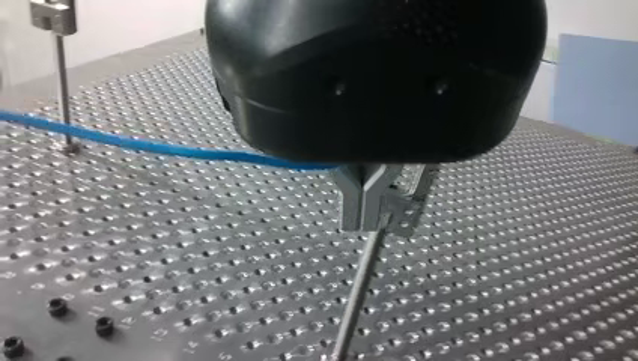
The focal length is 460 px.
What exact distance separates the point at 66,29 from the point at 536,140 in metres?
0.617

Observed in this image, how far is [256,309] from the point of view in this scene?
298 millimetres

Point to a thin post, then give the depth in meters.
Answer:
[357,295], 0.240 meters

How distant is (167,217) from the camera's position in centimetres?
35.5

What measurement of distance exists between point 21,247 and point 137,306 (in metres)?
0.092

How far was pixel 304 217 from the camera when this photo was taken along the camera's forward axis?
0.393 m

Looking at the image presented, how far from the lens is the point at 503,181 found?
539 millimetres

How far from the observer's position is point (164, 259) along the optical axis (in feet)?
1.039

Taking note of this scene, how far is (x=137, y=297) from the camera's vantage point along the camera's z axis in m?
0.282

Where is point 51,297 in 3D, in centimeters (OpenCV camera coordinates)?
(-15.9, 6.0, 26.9)

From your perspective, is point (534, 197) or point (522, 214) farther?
point (534, 197)

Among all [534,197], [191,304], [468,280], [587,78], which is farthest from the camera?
[587,78]

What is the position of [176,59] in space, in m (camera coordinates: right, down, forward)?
(-0.215, -0.198, 0.670)

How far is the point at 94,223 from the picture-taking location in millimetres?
332

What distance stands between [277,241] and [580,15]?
3.548 ft

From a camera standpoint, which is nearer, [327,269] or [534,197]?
[327,269]

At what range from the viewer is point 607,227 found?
49.4 cm

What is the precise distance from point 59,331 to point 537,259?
374mm
